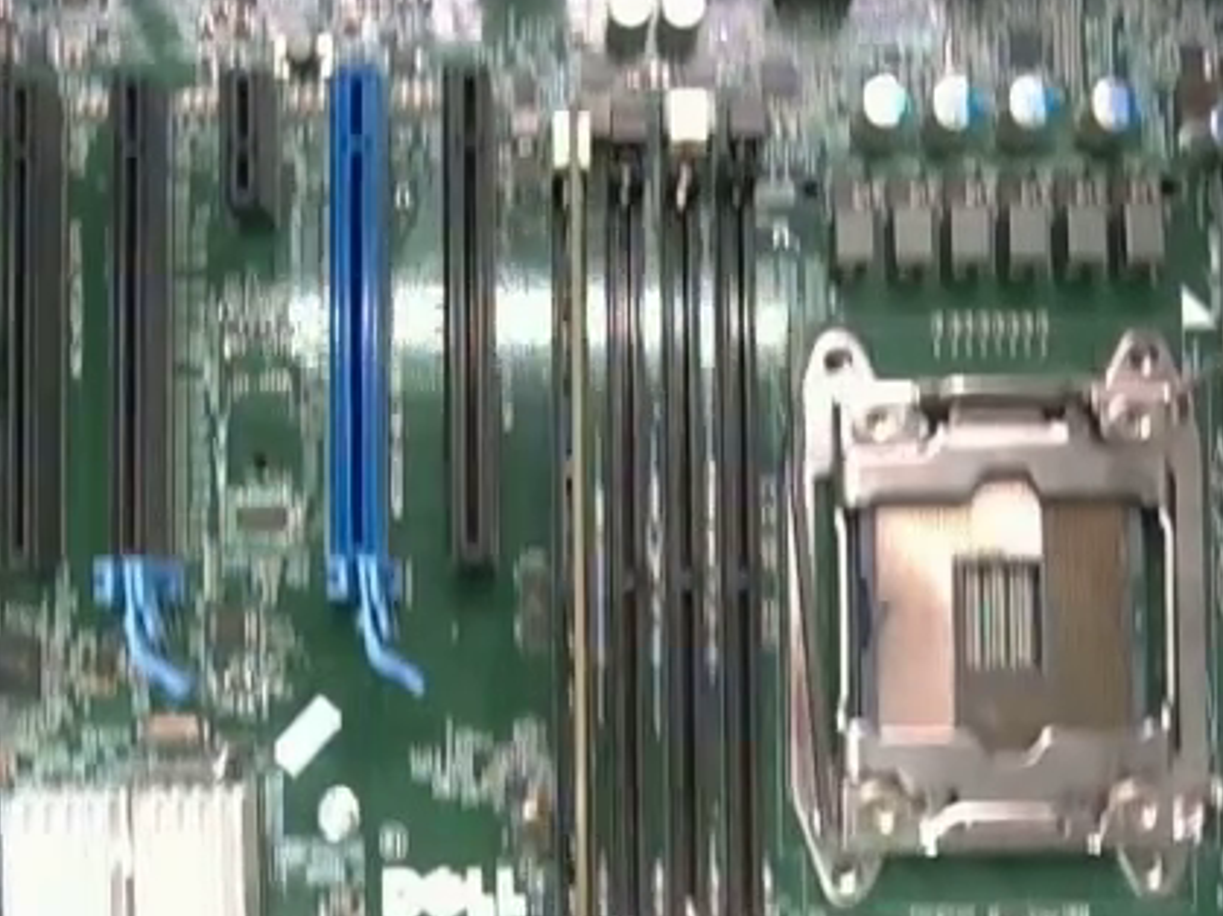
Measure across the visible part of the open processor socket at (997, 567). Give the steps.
True size ≈ 8.6 cm
Opposite edges: (994, 377), (1002, 853)
Size in the image = √((1002 − 994)² + (853 − 377)²) = 476 px
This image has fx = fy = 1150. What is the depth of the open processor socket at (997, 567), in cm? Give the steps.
Depth = focal length × true size ÷ size in the image = 1150 × 8.6 ÷ 476 = 20.8 cm
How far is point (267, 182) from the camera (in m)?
0.210
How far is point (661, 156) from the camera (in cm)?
20.5
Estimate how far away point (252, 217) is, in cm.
21.2
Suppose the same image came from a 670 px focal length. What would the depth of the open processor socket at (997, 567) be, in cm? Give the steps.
Depth = focal length × true size ÷ size in the image = 670 × 8.6 ÷ 476 = 12.1 cm
